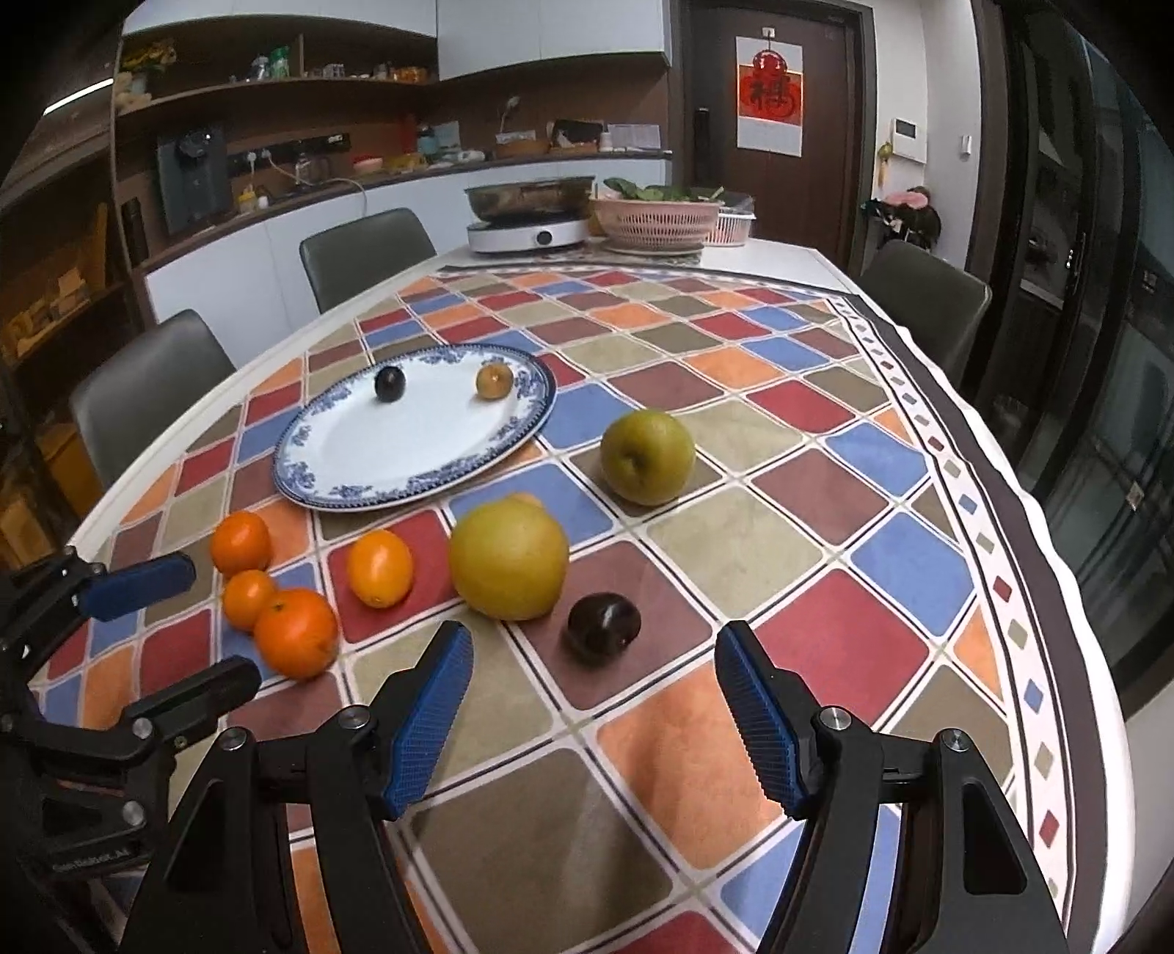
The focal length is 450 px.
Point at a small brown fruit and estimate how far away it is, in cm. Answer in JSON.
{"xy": [495, 379], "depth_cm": 31.1}
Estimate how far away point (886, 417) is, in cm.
31.0
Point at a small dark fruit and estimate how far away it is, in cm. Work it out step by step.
Location: (605, 621)
Edges: (574, 651), (627, 599)
Span in the image = √((627 - 574)² + (651 - 599)²) = 74 px
True span ≈ 2.9 cm
Depth = focal length × true span / span in the image = 450 × 2.9 / 74 = 17.6 cm
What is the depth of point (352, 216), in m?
1.076
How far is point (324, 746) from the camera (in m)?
0.062
